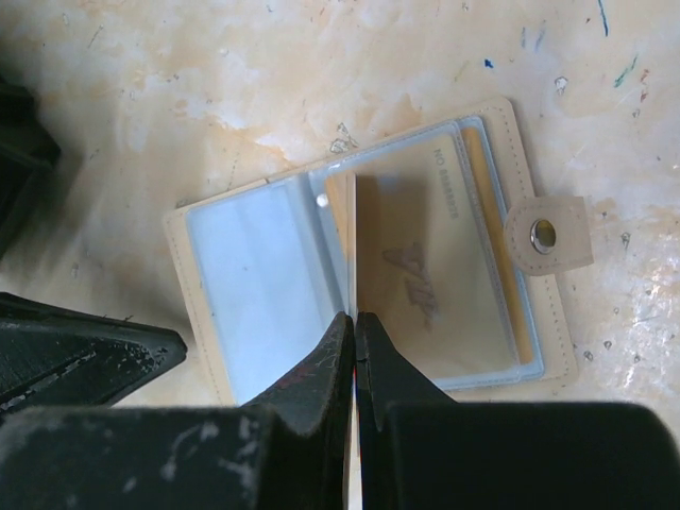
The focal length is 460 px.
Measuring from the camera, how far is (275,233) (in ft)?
0.638

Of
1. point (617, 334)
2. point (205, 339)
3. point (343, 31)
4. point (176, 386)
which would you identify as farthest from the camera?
point (176, 386)

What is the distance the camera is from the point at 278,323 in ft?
0.652

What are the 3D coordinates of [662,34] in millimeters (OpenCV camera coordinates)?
(101, -69, 136)

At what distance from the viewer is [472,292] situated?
0.538ft

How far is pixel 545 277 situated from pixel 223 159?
14.5 centimetres

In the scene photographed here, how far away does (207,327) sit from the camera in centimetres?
21.7

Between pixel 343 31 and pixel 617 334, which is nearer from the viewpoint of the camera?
pixel 617 334

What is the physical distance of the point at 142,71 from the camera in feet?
0.737

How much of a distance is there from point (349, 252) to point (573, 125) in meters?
0.092

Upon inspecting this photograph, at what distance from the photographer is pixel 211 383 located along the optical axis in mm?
223

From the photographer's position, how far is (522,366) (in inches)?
6.42

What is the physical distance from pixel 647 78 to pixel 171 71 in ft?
0.639

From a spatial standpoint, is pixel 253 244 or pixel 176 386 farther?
pixel 176 386

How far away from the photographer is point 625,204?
146 millimetres

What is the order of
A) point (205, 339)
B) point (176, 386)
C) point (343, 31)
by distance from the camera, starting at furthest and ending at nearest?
point (176, 386), point (205, 339), point (343, 31)

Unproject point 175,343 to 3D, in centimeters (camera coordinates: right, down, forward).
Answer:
(-7.4, 4.0, 21.3)

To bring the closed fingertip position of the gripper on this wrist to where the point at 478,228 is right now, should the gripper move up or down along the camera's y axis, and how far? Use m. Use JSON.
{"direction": "up", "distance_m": 0.031}

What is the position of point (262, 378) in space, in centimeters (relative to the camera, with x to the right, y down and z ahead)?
(-3.4, 5.5, 20.5)

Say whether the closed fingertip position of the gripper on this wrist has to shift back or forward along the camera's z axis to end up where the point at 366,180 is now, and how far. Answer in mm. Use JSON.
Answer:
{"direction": "forward", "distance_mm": 28}

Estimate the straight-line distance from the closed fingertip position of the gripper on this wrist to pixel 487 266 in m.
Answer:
0.051

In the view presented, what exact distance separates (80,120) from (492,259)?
21.9cm

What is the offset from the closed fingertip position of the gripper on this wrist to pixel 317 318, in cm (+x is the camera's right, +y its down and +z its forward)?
(-1.5, 0.5, 4.2)

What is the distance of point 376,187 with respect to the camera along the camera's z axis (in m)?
0.175

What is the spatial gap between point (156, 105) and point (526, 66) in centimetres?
16.6

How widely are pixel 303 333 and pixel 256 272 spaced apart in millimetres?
33
